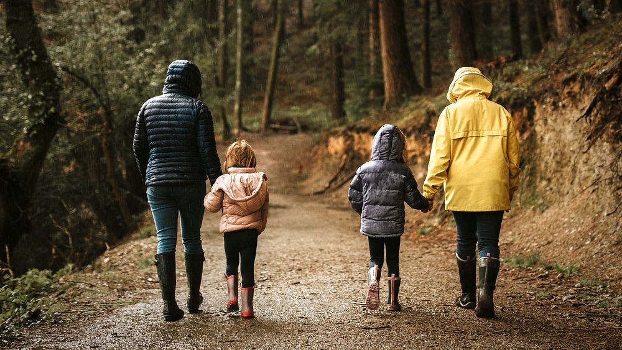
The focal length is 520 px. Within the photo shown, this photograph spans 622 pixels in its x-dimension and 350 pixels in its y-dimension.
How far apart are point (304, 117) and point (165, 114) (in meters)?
28.1

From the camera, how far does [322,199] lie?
15586 mm

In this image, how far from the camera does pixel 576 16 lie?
429 inches

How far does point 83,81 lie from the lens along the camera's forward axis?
41.8 ft

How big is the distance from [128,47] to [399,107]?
8140 millimetres

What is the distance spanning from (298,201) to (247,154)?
1065 centimetres

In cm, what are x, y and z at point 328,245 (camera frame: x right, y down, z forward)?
(31, 123, 912)

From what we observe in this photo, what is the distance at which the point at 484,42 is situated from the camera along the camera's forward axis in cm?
2052

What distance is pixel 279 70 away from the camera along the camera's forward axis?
40469 millimetres

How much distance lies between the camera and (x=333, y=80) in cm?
2391

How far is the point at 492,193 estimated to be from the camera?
456 centimetres

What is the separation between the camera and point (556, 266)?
21.1 feet

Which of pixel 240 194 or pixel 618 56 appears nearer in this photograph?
pixel 240 194

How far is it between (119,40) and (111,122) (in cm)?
228

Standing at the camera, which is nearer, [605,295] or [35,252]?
[605,295]

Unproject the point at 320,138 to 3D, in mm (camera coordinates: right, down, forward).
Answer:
(393, -1469, 21344)

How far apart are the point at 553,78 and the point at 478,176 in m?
5.84

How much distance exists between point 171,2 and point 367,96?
1090 centimetres

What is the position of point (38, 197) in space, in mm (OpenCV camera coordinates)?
(-7717, 634, 14828)

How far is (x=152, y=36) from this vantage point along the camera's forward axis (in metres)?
18.0

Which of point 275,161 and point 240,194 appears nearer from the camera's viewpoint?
point 240,194

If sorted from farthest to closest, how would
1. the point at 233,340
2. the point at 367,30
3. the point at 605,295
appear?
the point at 367,30 → the point at 605,295 → the point at 233,340

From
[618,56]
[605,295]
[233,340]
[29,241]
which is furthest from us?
[29,241]
